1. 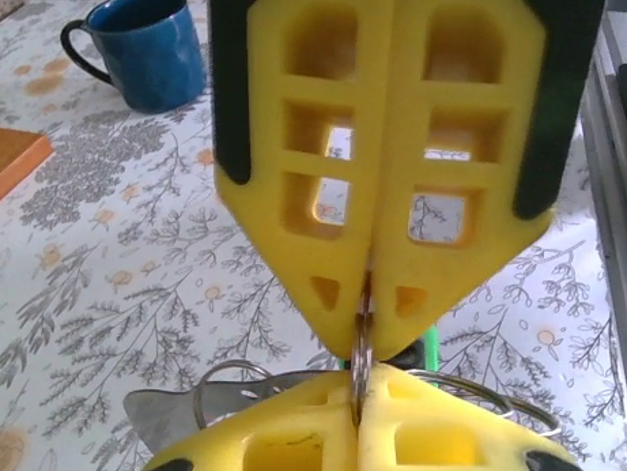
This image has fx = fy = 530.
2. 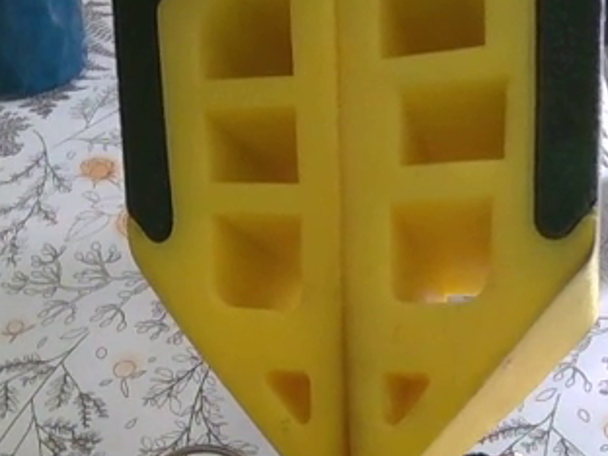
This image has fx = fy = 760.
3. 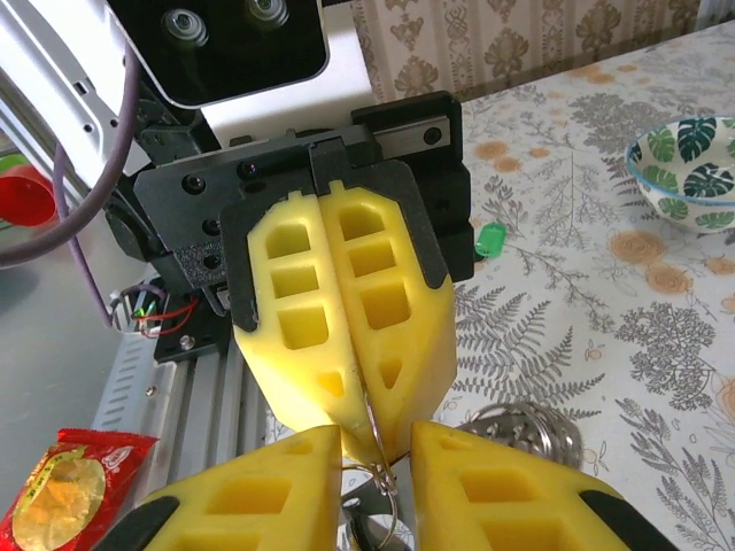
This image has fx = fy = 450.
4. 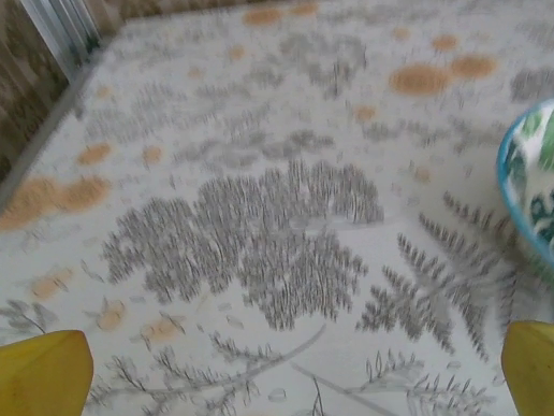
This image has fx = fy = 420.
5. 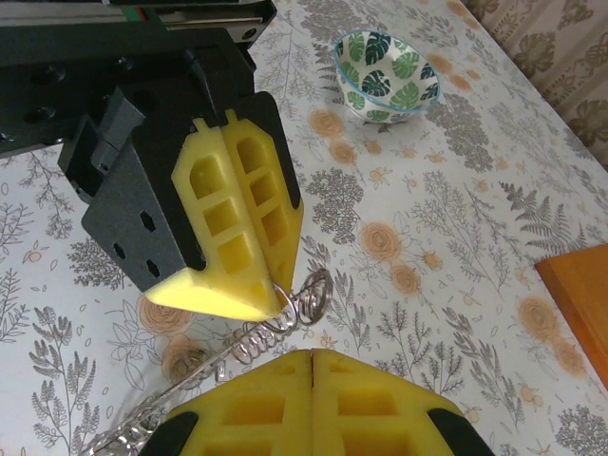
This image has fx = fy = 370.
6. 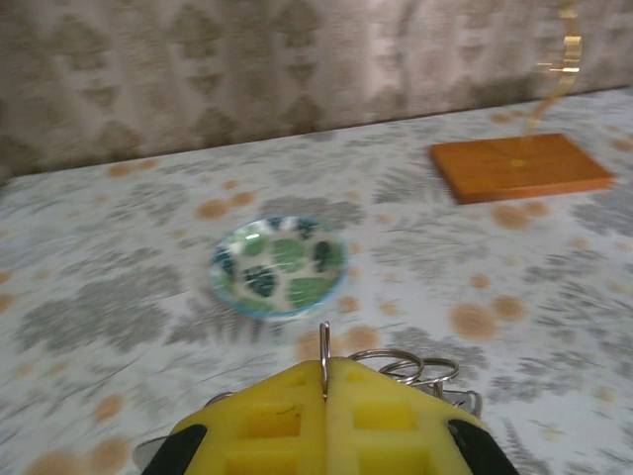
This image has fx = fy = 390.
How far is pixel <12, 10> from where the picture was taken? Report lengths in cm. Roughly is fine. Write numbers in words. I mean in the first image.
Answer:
seventy-four centimetres
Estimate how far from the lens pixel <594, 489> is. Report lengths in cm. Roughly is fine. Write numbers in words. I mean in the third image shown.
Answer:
six centimetres
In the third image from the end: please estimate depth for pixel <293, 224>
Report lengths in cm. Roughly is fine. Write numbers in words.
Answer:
twenty-three centimetres
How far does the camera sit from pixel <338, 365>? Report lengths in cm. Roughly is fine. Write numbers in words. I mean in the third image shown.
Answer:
nine centimetres
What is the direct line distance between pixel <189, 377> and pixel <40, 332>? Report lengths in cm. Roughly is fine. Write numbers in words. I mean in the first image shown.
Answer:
eleven centimetres
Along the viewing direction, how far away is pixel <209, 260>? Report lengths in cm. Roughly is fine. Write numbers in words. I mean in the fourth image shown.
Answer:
twenty-two centimetres
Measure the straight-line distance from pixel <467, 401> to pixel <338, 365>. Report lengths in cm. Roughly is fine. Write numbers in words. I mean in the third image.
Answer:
twenty-three centimetres
